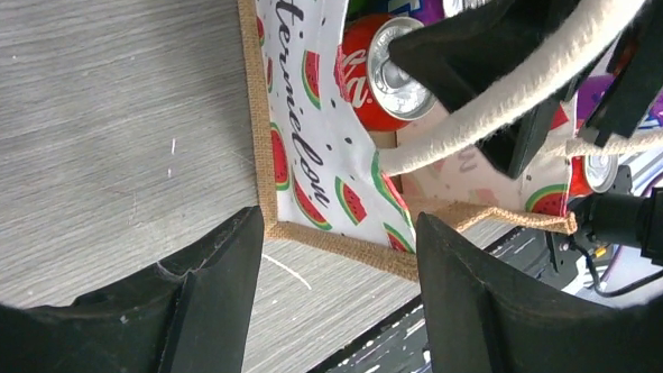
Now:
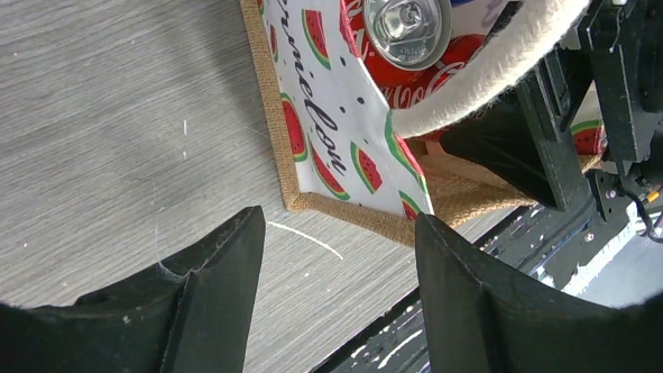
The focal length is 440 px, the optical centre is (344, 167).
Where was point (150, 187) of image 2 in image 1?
[131, 201]
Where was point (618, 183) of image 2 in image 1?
[571, 237]
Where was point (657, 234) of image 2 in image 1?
[602, 288]
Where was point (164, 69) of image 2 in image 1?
[160, 87]
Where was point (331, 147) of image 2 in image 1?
[315, 180]
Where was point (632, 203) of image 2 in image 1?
[581, 257]
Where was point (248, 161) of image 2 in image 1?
[230, 185]
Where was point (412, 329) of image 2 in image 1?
[370, 364]
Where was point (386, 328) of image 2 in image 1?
[345, 361]
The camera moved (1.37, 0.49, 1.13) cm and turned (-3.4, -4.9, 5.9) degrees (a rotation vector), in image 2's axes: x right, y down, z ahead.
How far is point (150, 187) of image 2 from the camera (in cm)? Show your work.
Same point in image 1: (131, 201)
Lens distortion: small
With the camera's turn undone = (131, 201) rotated by (3.4, 4.9, -5.9) degrees = (179, 193)
Disparity in x = 179 - 150 = 29 px
Pixels from centre = 179 - 344 = -165 px
Depth = (focal length × move right - pixels from centre × move ahead) / disparity = (440 × 1.37 - (-165) × 1.13) / 29 = (602.8 - (-186.45)) / 29 = 789.25 / 29 = 27.2 cm
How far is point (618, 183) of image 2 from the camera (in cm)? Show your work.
Same point in image 1: (571, 237)
Lens distortion: small
With the camera's turn undone = (571, 237) rotated by (3.4, 4.9, -5.9) degrees = (624, 187)
Disparity in x = 624 - 618 = 6 px, too small to triangulate
Estimated depth ≈ 49.9 cm
